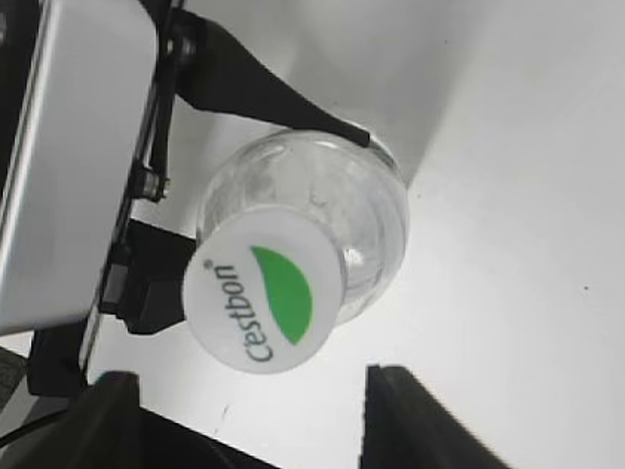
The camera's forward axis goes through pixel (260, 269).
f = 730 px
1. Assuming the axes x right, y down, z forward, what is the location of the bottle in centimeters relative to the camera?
[0.9, -1.1, 14.3]
